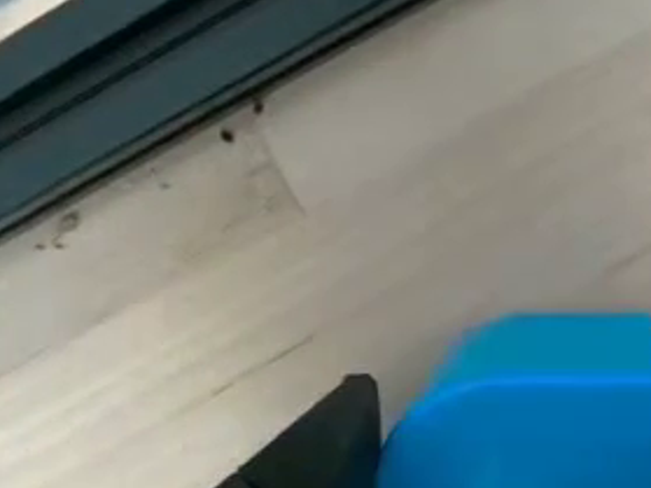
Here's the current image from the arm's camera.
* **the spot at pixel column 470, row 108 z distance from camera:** 10.9 cm
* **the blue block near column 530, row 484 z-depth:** 8.7 cm
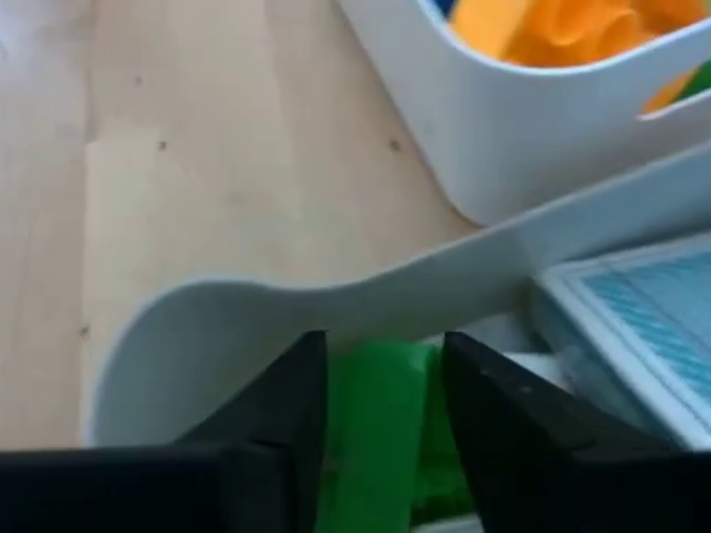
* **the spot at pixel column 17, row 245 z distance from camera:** 15.8 cm
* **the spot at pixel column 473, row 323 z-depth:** 13.0 cm
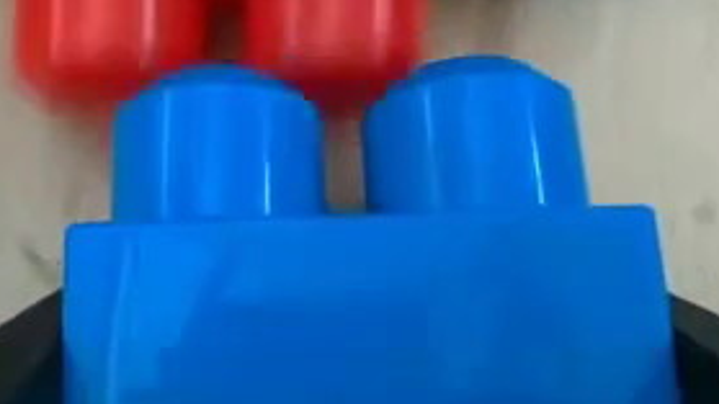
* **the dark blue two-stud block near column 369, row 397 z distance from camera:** 8.7 cm
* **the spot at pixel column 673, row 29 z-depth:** 14.8 cm
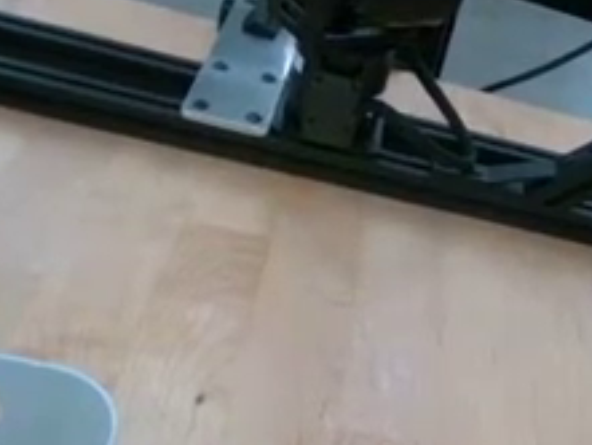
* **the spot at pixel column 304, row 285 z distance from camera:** 45.1 cm
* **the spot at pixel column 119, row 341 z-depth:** 39.9 cm
